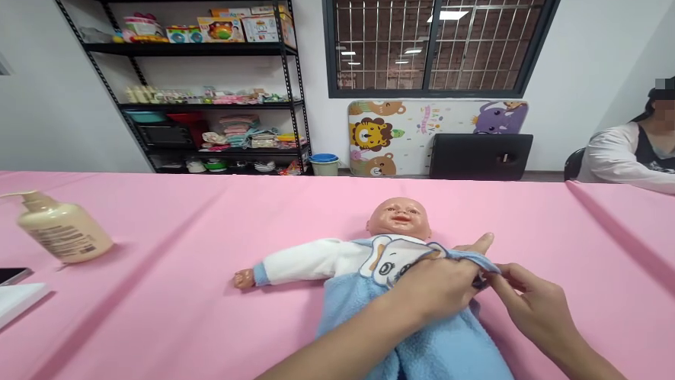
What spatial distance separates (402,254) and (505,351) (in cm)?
18.9

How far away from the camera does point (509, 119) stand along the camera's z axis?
2.124m

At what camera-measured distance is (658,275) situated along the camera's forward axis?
357mm

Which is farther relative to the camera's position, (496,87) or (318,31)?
(496,87)

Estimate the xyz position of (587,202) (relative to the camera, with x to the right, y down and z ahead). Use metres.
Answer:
(0.663, 0.045, 0.584)

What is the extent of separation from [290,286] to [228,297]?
0.090 metres

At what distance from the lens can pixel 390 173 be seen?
2.344m

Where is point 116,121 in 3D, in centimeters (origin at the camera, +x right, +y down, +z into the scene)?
(-190.4, -78.4, 230.4)

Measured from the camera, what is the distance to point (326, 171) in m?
2.323

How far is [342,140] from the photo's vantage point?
2.291 meters

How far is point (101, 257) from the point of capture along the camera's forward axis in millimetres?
499

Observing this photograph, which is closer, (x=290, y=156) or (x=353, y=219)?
(x=353, y=219)

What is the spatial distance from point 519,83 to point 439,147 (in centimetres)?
96.3

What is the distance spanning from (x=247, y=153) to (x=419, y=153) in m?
1.647

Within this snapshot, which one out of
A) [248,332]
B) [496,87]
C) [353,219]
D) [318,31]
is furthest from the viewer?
[496,87]

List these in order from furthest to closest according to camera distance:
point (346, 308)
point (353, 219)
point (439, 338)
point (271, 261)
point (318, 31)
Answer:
point (318, 31)
point (353, 219)
point (271, 261)
point (346, 308)
point (439, 338)

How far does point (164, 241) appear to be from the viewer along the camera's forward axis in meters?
0.514

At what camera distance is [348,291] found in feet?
0.966

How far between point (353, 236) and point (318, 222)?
0.312ft

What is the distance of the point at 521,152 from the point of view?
225.0cm

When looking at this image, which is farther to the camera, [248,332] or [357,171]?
[357,171]

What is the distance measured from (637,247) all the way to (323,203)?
64.6 centimetres

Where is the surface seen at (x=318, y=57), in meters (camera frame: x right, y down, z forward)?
(-0.145, -1.416, 1.988)
